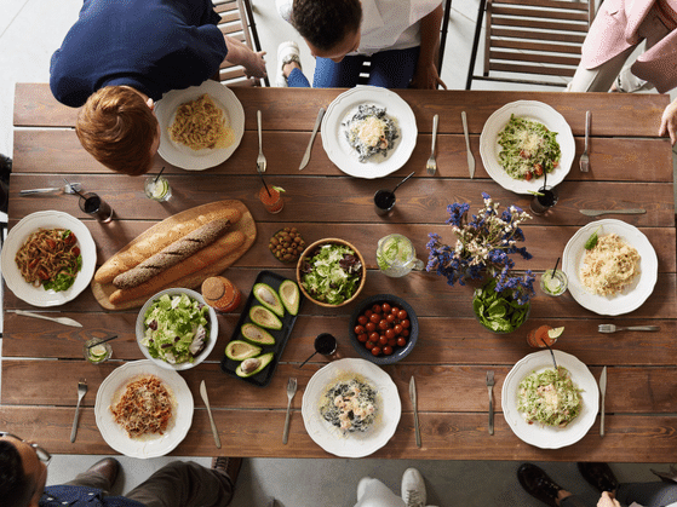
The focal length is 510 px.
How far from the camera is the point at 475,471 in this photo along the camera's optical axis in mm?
2919

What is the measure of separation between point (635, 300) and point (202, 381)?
68.1 inches

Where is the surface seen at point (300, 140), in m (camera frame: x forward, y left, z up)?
(2.15, 0.15, 0.47)

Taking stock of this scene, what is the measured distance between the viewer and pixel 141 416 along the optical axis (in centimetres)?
200

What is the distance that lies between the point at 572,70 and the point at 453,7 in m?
1.12

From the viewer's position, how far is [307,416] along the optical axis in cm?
195

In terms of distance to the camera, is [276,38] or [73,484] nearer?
[73,484]

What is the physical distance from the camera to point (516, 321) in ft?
6.11

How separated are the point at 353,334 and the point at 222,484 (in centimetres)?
153

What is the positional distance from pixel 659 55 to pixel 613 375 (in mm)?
1356

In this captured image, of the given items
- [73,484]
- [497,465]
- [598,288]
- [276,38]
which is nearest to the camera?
[598,288]

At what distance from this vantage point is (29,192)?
2193 millimetres

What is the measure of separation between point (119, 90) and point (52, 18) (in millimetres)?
2371

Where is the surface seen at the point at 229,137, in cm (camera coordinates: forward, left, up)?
(215, 45, 48)

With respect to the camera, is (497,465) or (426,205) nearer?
(426,205)

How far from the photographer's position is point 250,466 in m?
3.06

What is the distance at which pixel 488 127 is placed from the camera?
2044 millimetres

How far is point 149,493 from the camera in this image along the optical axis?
93.7 inches

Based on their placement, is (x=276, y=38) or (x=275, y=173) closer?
(x=275, y=173)

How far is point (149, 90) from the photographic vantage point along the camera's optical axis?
1.98 m

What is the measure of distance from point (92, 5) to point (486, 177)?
1.66 m

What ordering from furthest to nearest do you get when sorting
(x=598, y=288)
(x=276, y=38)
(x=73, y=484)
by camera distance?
(x=276, y=38) → (x=73, y=484) → (x=598, y=288)

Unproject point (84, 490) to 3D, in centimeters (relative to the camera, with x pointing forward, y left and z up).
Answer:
(212, 101, -95)
